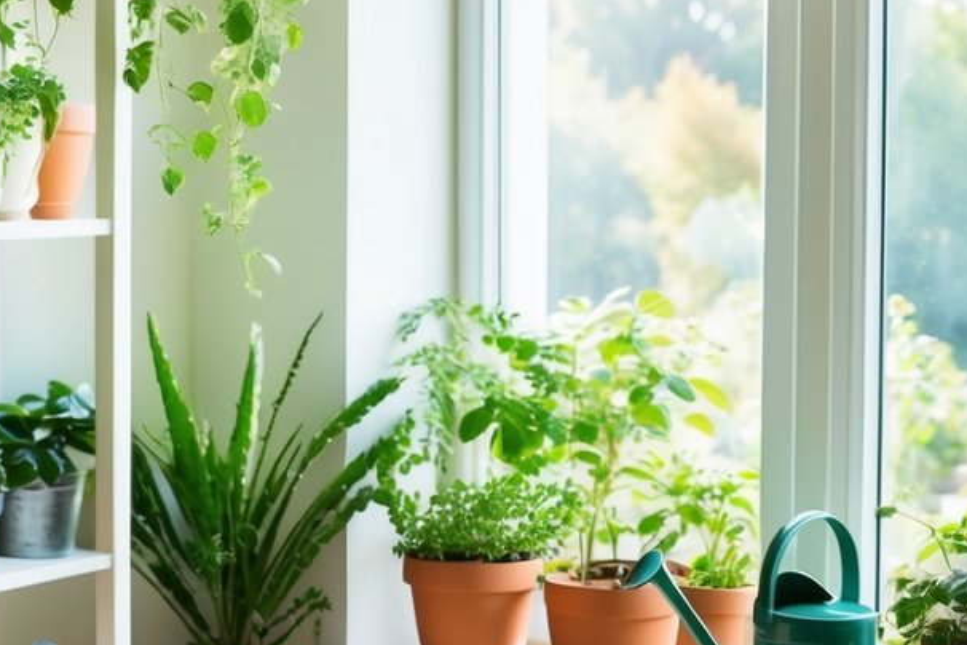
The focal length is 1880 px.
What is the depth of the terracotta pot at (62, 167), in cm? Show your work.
Endpoints: (79, 104), (51, 219)
True span ≈ 17.0 cm
Apparent span = √((79 - 51)² + (219 - 104)²) = 118 px
Depth = focal length · true span / apparent span = 1880 · 17.0 / 118 = 270.8 cm
